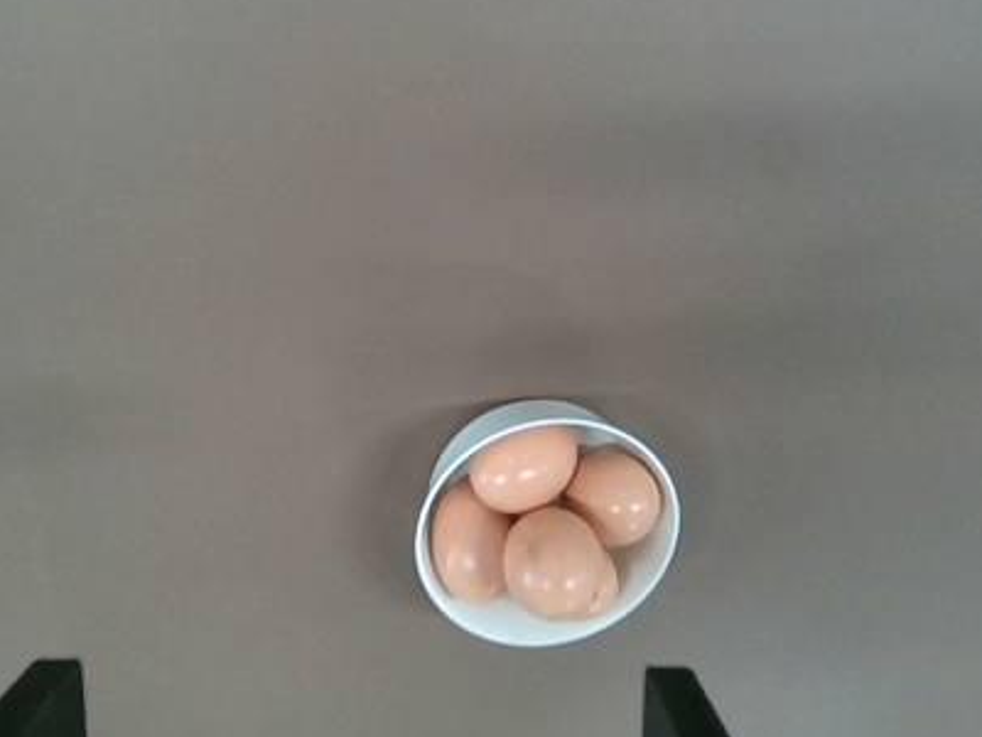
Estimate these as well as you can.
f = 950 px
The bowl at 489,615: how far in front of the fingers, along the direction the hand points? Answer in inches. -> 10.0
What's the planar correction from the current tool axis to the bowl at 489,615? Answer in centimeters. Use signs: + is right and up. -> (3.8, -9.4)
